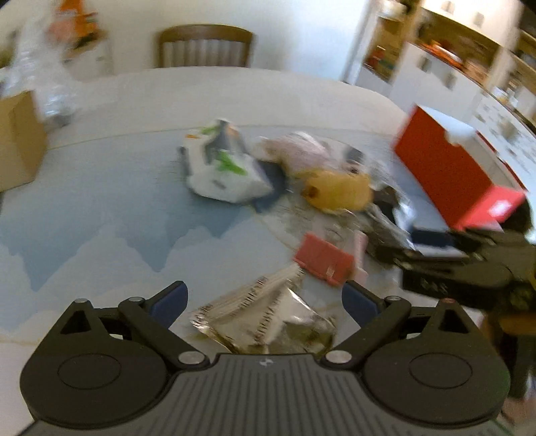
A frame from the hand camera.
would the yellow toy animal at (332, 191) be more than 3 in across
nope
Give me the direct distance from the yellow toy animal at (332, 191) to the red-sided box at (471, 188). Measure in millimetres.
236
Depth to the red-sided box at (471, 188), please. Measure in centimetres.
27.3
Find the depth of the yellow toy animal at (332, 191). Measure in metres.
0.256
